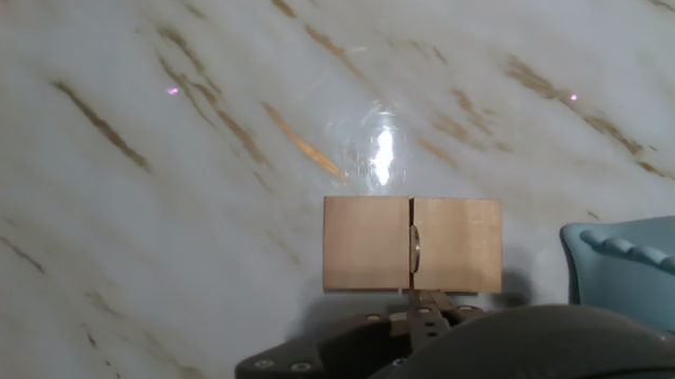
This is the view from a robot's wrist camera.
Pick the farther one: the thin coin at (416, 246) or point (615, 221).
Point (615, 221) lies farther out.

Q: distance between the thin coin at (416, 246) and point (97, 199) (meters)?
0.204 m or so.

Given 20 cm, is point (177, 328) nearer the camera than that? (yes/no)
No.

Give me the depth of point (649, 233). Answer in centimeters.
Roughly 25.4 cm from the viewpoint.

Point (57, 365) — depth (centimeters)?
That's 30.3 cm.

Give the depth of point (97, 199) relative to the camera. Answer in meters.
I'd say 0.311 m.

